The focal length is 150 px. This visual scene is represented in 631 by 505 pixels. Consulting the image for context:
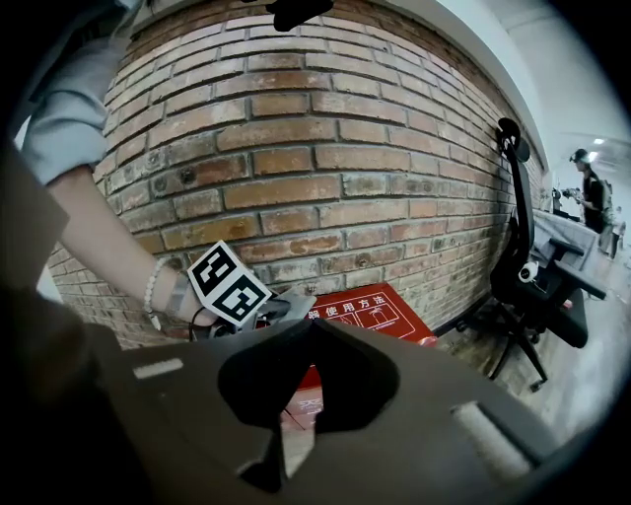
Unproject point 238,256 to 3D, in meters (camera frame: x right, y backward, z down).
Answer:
(-0.171, -0.306, 0.020)

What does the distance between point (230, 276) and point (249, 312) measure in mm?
60

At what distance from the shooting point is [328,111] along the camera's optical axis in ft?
0.790

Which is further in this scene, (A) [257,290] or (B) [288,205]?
(B) [288,205]

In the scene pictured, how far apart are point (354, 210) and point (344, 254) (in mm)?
108

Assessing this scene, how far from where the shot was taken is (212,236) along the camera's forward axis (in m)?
0.279

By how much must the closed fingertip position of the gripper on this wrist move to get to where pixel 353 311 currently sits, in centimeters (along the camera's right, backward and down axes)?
(8.7, -19.7, 8.4)

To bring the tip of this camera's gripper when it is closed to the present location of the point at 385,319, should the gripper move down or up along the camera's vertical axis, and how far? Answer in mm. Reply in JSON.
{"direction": "down", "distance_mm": 94}

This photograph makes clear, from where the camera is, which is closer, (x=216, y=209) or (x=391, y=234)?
(x=216, y=209)

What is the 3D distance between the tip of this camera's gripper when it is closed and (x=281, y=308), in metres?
0.181

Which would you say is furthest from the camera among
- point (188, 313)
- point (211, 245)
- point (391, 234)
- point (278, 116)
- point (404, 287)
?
point (404, 287)

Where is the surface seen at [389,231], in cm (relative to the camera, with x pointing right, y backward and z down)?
(18.9, -35.9, -4.3)

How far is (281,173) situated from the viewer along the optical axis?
0.268 m

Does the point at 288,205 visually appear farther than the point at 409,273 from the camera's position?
No

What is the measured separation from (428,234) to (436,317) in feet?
1.632

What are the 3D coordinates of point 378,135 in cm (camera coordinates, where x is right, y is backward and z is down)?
(13.8, -27.3, -25.1)

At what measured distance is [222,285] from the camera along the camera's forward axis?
0.148 m

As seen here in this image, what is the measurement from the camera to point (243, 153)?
0.240 m

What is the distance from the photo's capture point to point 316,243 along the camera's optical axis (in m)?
0.332

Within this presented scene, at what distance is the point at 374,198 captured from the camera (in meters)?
0.324

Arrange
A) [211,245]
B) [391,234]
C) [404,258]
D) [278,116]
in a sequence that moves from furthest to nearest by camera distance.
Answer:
[404,258] > [391,234] > [211,245] > [278,116]

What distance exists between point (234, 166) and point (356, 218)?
27.8 cm

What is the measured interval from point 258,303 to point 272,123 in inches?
12.44

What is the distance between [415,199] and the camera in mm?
344

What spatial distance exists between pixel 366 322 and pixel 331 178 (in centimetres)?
30.2

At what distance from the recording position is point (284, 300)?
0.299 metres

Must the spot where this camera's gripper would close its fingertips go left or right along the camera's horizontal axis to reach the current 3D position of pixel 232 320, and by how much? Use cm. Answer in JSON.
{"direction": "left", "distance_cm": 9.9}
